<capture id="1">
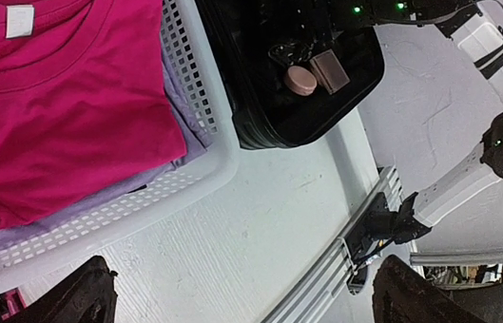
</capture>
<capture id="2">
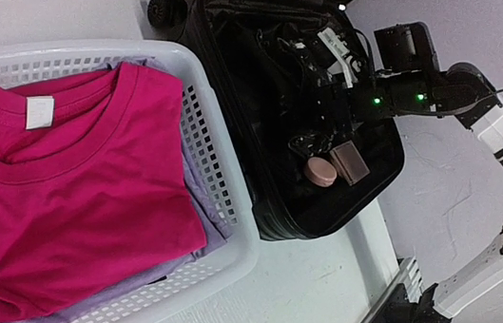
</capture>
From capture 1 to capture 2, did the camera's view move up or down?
Up
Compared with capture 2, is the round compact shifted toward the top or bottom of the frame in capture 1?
Top
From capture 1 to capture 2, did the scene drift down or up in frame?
Down
